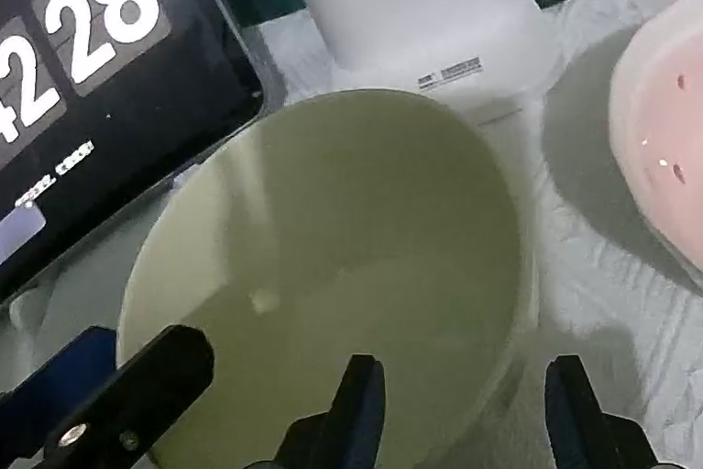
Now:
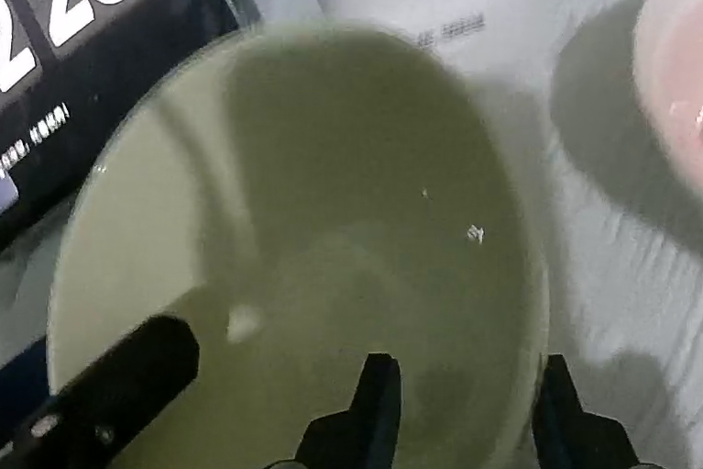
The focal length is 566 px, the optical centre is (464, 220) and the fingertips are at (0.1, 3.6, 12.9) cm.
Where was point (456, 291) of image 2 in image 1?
[453, 307]
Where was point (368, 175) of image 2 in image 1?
[377, 211]
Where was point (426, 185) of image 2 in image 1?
[431, 217]
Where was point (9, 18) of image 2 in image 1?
[32, 57]
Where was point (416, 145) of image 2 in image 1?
[417, 187]
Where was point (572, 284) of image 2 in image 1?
[559, 303]
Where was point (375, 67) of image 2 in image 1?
[390, 120]
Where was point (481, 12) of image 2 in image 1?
[478, 54]
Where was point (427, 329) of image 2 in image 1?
[425, 340]
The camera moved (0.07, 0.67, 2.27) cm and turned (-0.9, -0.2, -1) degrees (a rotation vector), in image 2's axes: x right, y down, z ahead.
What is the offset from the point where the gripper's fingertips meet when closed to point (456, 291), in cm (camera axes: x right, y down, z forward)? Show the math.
Match in image 1: (453, 307)
Lens distortion: small
With the camera's turn undone = (453, 307) rotated by (0.9, 0.2, 1) degrees = (454, 298)
Parallax in y = 298 − 291 = 7 px, too small to triangulate
Depth by eye ≈ 13.9 cm
Right of the camera = (x − centre x) × depth ÷ focal length = (456 − 464) × 13.9 ÷ 566 = -0.2 cm
Down from the camera = (y − centre y) × depth ÷ focal length = (291 − 220) × 13.9 ÷ 566 = 1.7 cm
Offset = (right, down, depth) − fingertips = (-0.2, 1.7, 13.9) − (0.1, 3.6, 12.9) = (-0.3, -1.9, 1.0) cm
Would the fingertips close on that exact spot? maybe
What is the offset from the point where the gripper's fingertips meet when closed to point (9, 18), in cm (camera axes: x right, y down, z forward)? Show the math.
Match in image 1: (32, 57)
Lens distortion: too large to triangulate
Depth by eye ≈ 18.7 cm
Right of the camera ≈ -21.2 cm
Down from the camera ≈ -9.4 cm
Offset = (right, down, depth) − fingertips = (-21.2, -9.4, 18.7) − (0.1, 3.6, 12.9) = (-21.3, -13.0, 5.8) cm
Would the fingertips close on that exact spot? no
